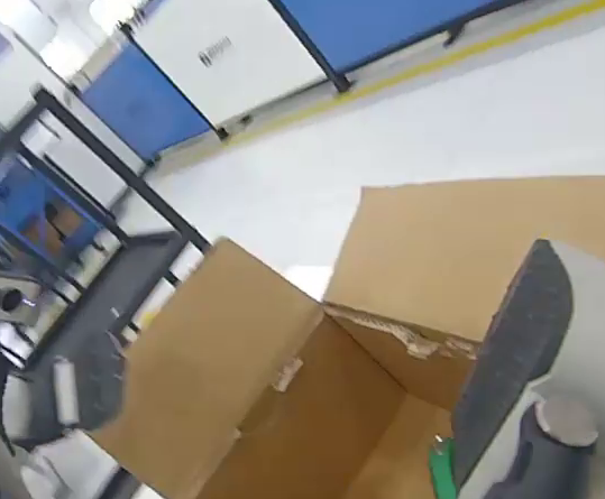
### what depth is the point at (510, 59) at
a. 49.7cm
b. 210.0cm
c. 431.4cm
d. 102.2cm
b. 210.0cm

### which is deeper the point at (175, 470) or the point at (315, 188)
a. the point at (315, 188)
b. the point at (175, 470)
a. the point at (315, 188)

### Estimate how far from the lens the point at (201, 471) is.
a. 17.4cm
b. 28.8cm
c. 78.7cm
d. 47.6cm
d. 47.6cm

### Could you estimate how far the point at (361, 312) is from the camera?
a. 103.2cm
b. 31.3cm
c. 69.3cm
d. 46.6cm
d. 46.6cm

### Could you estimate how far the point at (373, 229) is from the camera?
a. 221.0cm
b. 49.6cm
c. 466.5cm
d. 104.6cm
b. 49.6cm

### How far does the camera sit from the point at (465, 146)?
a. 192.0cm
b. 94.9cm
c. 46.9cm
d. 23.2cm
a. 192.0cm

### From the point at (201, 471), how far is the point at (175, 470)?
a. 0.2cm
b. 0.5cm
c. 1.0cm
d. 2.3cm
d. 2.3cm

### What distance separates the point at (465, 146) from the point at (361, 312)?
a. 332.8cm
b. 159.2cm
b. 159.2cm

